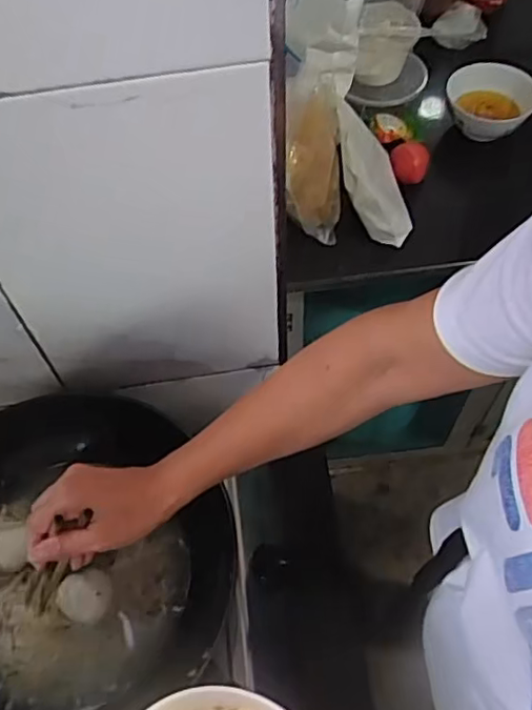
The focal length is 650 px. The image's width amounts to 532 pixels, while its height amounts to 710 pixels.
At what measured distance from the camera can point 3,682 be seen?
612 mm

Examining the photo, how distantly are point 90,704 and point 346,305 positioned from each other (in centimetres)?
67.0

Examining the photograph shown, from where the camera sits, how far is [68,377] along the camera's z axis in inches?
28.34

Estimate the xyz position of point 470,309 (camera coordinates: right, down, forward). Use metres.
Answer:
(0.122, -0.027, 0.390)

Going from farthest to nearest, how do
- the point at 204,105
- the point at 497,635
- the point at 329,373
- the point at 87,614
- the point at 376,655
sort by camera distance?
the point at 376,655 → the point at 87,614 → the point at 329,373 → the point at 204,105 → the point at 497,635

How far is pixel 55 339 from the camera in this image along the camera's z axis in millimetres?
657

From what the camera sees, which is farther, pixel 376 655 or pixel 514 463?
pixel 376 655

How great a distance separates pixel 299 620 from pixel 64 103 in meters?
1.17

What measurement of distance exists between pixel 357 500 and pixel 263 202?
44.04 inches

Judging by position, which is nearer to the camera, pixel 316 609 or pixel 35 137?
pixel 35 137

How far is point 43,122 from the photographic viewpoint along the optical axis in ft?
1.42

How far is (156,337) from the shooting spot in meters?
0.68

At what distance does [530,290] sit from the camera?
0.36 metres

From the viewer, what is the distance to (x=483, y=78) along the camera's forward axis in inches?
36.82

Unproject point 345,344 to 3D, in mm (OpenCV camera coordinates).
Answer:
(60, -8, 488)

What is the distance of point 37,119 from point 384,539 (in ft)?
3.93

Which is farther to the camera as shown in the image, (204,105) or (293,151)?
(293,151)

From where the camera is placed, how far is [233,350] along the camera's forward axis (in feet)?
2.37

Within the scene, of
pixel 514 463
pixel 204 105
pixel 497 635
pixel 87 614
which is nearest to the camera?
pixel 514 463

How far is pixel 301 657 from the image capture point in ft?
4.26

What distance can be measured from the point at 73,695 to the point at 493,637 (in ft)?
1.35

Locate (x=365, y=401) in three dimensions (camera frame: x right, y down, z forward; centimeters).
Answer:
(7.6, 3.5, 49.5)

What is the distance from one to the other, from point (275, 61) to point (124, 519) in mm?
351
